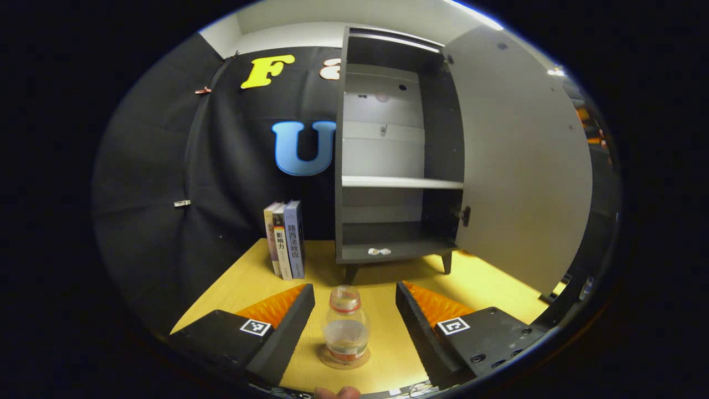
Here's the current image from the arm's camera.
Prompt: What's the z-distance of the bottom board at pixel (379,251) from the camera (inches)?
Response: 17.8 in

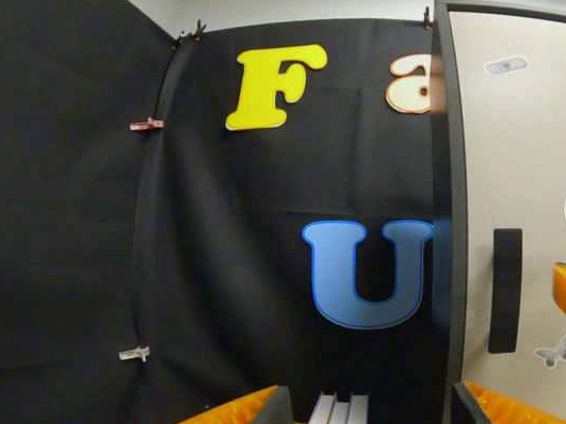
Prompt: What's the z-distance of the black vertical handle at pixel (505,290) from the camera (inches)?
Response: 10.7 in

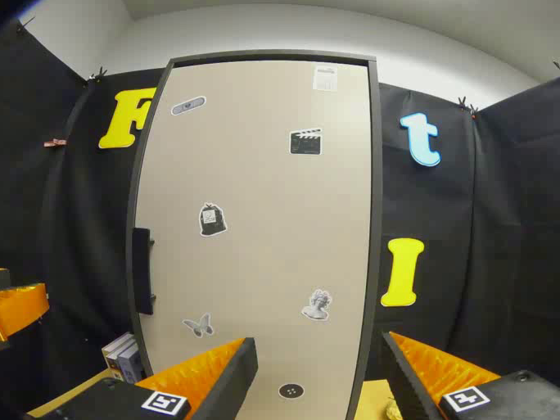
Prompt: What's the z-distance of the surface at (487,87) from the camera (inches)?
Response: 37.4 in

